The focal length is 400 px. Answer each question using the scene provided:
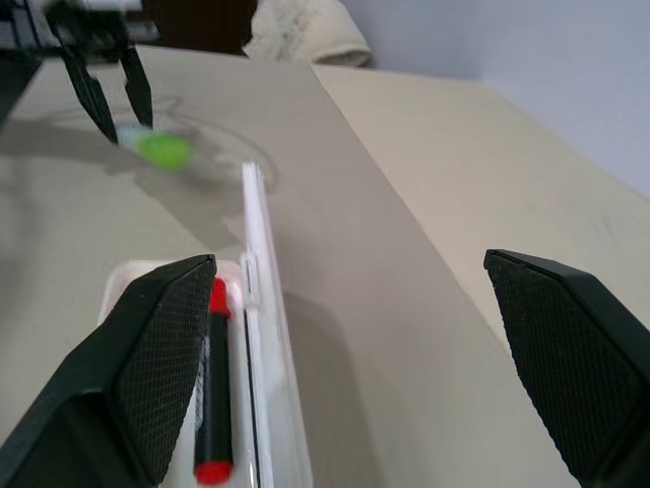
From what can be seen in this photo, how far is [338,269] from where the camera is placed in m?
0.324

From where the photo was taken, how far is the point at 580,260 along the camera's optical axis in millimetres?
395

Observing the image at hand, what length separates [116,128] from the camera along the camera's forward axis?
1.075 feet

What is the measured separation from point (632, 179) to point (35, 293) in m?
0.685

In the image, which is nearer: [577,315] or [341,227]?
[577,315]

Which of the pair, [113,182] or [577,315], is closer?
[577,315]

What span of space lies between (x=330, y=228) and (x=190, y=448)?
21.4 cm

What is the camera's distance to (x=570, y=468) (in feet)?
0.224

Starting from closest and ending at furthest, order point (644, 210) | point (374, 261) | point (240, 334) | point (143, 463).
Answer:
point (143, 463) → point (240, 334) → point (374, 261) → point (644, 210)

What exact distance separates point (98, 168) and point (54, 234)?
0.094 meters

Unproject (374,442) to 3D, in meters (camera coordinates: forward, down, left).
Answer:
(0.218, 0.110, -0.030)

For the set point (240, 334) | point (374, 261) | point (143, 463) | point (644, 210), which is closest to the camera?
point (143, 463)

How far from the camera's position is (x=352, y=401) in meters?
0.236

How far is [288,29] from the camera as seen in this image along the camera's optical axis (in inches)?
39.97

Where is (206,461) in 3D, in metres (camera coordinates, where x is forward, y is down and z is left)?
(0.193, 0.106, 0.055)

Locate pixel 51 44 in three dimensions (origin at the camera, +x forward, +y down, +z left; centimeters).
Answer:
(29.8, -15.0, 20.3)

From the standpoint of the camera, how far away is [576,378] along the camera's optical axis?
0.067m

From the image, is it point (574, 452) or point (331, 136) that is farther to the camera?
point (331, 136)

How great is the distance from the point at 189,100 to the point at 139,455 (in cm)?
52.0

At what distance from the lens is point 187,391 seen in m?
0.081

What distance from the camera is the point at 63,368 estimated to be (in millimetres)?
58

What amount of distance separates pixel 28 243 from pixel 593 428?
0.340 meters

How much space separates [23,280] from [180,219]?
0.117 m
